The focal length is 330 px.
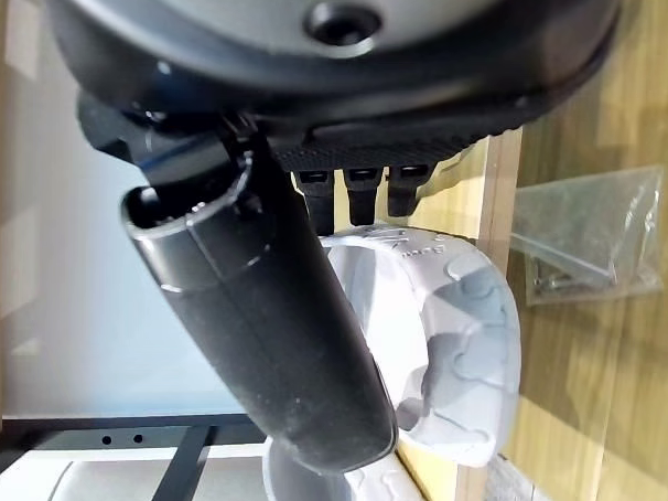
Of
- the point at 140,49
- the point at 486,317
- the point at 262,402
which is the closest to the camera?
the point at 140,49

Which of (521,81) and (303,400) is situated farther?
(303,400)

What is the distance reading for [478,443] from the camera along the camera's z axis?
0.113 m

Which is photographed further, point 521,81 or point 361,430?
point 361,430

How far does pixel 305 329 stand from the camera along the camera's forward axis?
0.218 ft

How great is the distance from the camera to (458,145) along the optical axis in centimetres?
6.5

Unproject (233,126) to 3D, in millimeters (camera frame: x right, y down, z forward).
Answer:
(-16, -20, 54)

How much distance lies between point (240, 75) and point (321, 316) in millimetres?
45

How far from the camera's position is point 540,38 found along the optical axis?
44mm

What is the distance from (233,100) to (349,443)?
7.7cm

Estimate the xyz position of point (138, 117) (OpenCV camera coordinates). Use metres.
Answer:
(-0.031, -0.021, 0.053)

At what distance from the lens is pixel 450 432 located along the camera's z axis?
0.382 ft

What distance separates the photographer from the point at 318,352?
6.9 centimetres

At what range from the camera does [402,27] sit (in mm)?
42

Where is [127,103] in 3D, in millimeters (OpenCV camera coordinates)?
(-31, -22, 49)

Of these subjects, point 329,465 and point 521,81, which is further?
point 329,465

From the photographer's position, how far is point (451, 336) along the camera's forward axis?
4.38 inches

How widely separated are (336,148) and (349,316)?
3.7 centimetres

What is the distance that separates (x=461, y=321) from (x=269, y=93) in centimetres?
9.4

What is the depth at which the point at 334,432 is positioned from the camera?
3.05 inches

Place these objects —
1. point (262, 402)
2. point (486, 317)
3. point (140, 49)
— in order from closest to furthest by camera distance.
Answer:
1. point (140, 49)
2. point (262, 402)
3. point (486, 317)

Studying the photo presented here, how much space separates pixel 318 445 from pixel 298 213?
5.6cm
